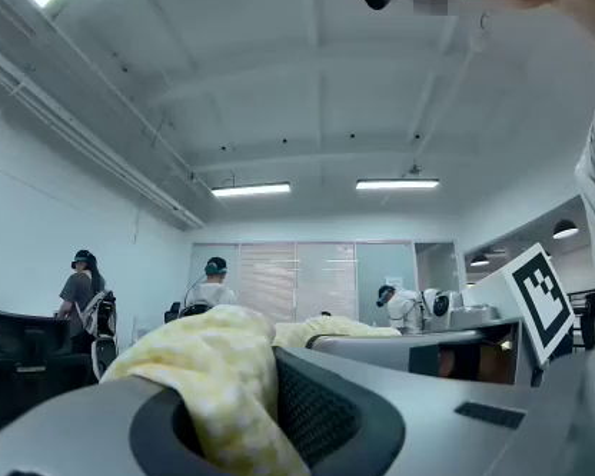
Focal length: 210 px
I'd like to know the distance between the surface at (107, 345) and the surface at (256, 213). The straight-line distance between the surface at (107, 345) and the surface at (256, 213) is 322 centimetres.
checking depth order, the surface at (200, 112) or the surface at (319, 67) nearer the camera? Checking the surface at (200, 112) against the surface at (319, 67), the one with less depth is the surface at (319, 67).
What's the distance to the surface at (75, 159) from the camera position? From the viewpoint of this photo, the surface at (75, 159) is 162 centimetres away.
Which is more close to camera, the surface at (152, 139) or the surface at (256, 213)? Between the surface at (152, 139) and the surface at (256, 213), the one closer to the camera is the surface at (152, 139).
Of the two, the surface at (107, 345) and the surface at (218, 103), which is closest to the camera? Looking at the surface at (107, 345) and the surface at (218, 103), what sits nearer the lens is the surface at (107, 345).
